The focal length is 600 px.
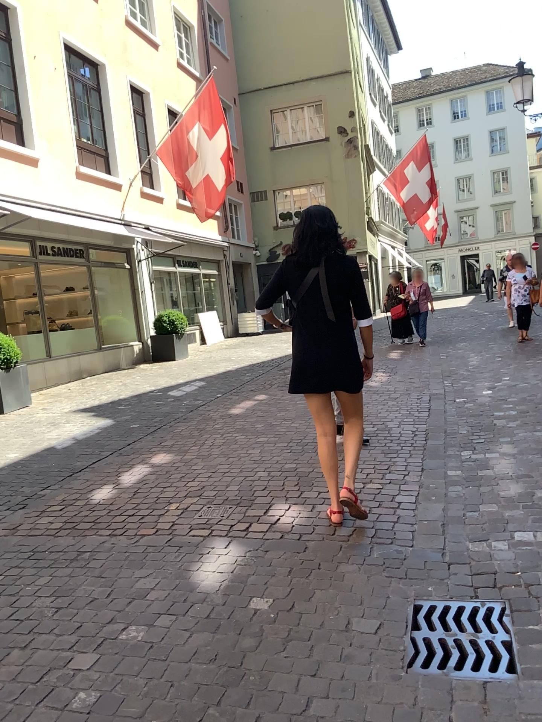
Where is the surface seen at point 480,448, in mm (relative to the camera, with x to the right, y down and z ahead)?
(1526, 658, 4430)

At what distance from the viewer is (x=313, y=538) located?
3156 millimetres

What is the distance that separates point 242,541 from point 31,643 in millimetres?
1147

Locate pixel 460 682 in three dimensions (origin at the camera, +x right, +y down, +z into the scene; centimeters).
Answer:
(62, 106, 198)

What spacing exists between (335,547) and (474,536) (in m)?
0.70

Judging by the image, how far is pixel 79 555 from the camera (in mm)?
3180

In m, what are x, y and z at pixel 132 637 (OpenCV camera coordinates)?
(-0.54, 1.09, 2.35)

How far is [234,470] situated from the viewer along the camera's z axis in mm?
4488

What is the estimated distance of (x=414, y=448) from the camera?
4.66 meters

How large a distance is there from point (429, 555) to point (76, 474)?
10.1 ft

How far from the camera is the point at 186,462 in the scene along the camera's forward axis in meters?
4.86

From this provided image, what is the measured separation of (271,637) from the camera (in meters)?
2.29

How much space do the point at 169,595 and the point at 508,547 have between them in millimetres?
1592

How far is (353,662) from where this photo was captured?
2107 mm

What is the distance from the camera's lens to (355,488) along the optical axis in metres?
3.89

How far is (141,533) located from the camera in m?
3.43

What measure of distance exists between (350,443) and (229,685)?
5.10 ft
